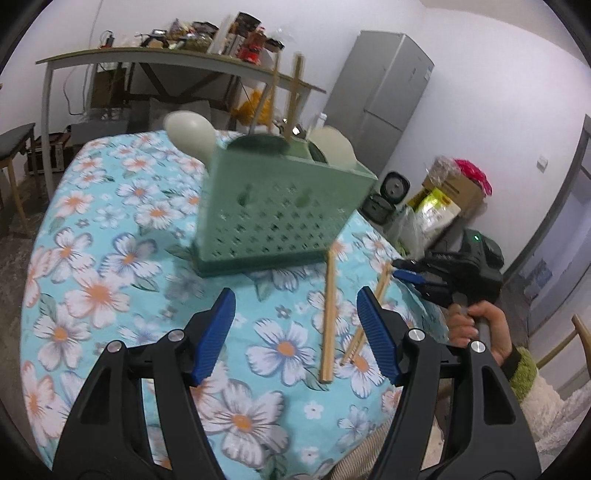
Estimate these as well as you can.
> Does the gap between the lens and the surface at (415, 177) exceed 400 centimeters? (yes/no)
no
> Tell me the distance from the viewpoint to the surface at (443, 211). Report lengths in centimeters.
142.4 centimeters
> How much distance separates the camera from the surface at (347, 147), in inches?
8.2 inches
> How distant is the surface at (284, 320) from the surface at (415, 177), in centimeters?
228.1 centimeters
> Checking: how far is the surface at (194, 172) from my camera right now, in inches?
14.3 inches
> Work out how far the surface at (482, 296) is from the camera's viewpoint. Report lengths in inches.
8.9 inches
